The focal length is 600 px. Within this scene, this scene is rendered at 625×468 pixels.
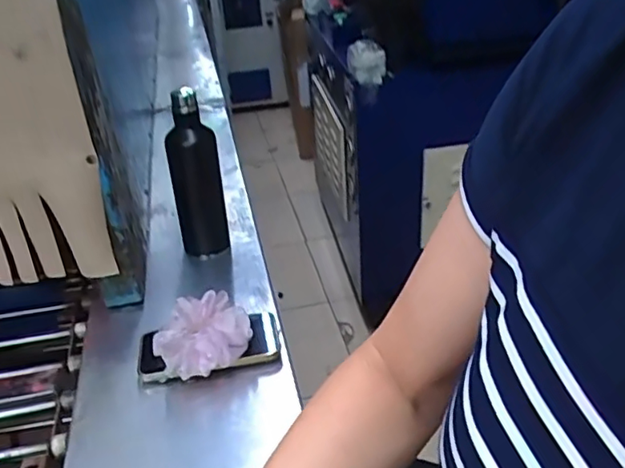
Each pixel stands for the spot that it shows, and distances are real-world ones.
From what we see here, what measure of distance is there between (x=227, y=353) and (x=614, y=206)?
521 millimetres

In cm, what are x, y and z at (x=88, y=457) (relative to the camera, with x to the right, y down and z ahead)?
(-23.0, 23.0, 61.8)

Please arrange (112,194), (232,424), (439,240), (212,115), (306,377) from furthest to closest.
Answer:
(306,377), (212,115), (112,194), (232,424), (439,240)

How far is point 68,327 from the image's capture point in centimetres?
86.4

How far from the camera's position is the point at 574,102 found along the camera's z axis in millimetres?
264

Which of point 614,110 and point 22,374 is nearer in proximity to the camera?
point 614,110

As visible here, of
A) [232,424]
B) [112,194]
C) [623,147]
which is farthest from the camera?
[112,194]

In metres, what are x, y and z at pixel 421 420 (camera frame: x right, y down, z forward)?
(0.076, 0.130, 0.419)

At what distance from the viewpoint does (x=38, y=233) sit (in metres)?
0.732

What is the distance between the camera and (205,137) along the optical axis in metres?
0.904

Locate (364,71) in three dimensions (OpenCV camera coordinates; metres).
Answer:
(0.140, -0.438, 1.622)

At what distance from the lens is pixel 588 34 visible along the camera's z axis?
0.873 feet

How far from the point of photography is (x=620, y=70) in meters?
0.248

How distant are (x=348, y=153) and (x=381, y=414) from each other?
4.690 ft

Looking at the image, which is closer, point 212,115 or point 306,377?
point 212,115

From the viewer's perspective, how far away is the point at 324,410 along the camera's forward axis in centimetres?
41.3

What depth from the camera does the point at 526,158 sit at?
0.918 feet

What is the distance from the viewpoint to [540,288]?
0.798ft

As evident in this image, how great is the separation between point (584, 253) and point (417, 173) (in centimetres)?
164.1

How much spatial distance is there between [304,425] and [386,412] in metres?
0.057

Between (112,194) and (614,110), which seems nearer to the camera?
(614,110)

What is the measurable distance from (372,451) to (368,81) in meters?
1.346

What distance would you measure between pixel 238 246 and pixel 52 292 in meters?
0.282
